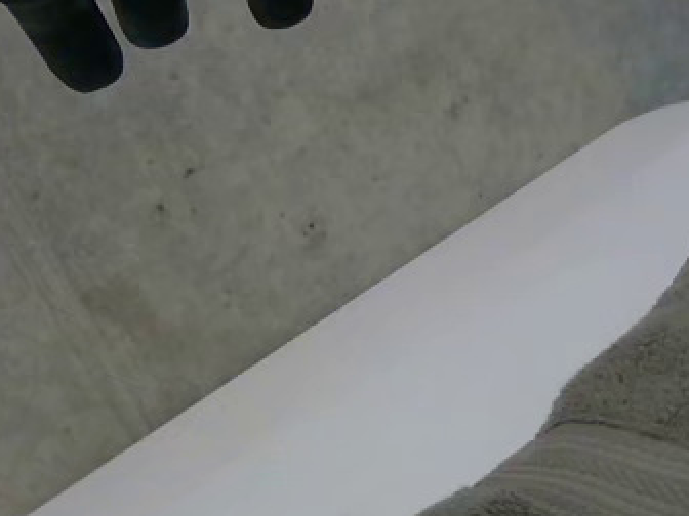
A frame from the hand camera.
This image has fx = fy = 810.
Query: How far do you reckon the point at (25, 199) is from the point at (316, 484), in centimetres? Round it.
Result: Roughly 33 centimetres.
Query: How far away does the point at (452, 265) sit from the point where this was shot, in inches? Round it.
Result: Roughly 27 inches.
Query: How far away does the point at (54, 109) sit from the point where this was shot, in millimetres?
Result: Roughly 627 millimetres.
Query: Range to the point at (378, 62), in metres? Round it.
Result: Roughly 0.77 metres.
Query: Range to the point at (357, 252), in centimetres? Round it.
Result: Roughly 75 centimetres.
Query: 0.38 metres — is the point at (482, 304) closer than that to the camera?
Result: Nope.
